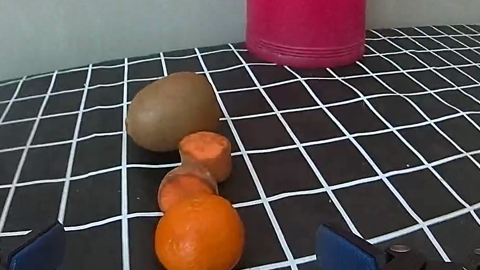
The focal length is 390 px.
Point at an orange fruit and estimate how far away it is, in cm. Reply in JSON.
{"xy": [198, 237], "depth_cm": 15.4}
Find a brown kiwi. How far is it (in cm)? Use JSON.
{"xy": [178, 104], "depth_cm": 23.7}
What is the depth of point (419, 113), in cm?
27.6
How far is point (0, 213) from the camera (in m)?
0.215
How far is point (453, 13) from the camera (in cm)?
48.7
